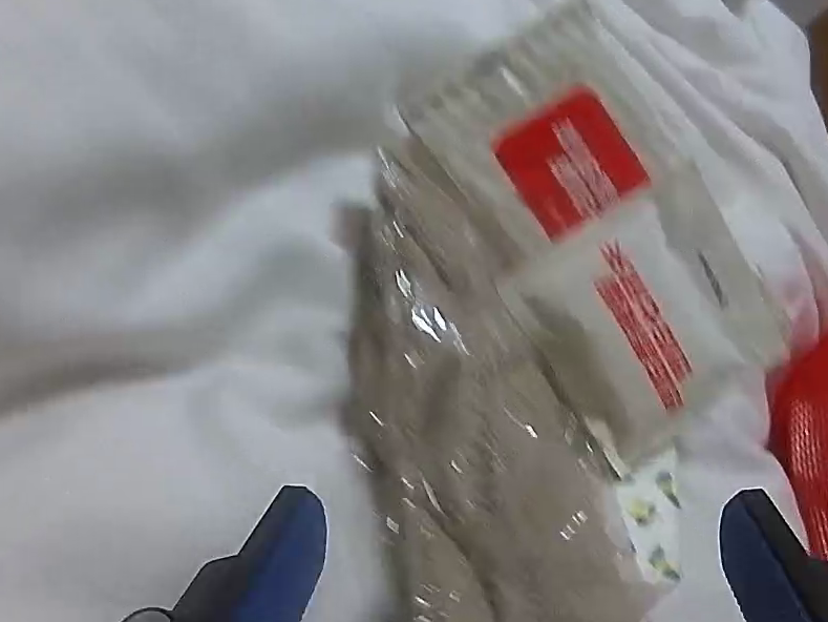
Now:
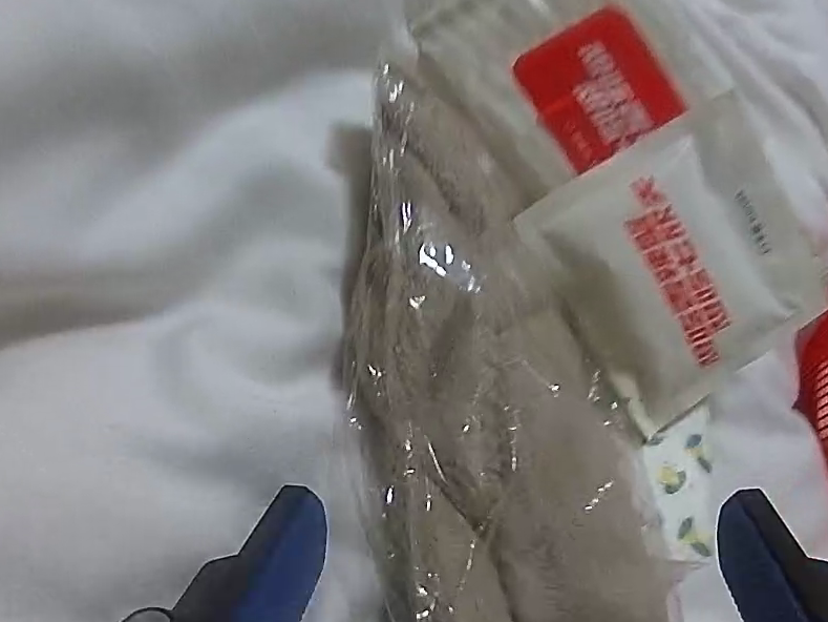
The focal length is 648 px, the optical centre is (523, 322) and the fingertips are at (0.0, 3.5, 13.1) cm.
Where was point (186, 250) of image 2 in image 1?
[212, 316]
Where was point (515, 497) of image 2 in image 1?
[501, 527]
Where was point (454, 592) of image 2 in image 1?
[449, 602]
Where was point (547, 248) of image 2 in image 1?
[526, 309]
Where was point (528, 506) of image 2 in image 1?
[512, 535]
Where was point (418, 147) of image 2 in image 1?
[410, 223]
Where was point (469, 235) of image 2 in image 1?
[456, 300]
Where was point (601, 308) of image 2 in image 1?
[575, 361]
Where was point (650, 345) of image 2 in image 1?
[620, 393]
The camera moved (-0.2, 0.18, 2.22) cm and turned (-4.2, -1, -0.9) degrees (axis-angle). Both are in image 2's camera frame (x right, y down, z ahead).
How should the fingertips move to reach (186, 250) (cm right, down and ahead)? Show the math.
In image 1: (212, 316)
Lens distortion: too large to triangulate
Depth ≈ 11.8 cm
Right of the camera ≈ -6.8 cm
Down from the camera ≈ -1.5 cm
From the fingertips = (right, down, depth) - fingertips = (-6.8, -1.5, 11.8) - (0.0, 3.5, 13.1) = (-6.8, -5.0, -1.3) cm
Between the fingers? no
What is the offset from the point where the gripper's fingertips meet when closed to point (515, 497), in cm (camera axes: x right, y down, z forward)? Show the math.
In image 1: (501, 527)
Lens distortion: too large to triangulate
Depth ≈ 13.1 cm
Right of the camera = (x - centre x) * depth / focal length = (515 - 523) * 13.1 / 648 = -0.2 cm
Down from the camera = (y - centre y) * depth / focal length = (497 - 322) * 13.1 / 648 = 3.5 cm
From the fingertips = (right, down, depth) - fingertips = (-0.2, 3.5, 13.1) - (0.0, 3.5, 13.1) = (-0.2, 0.0, 0.0) cm
Between the fingers? yes
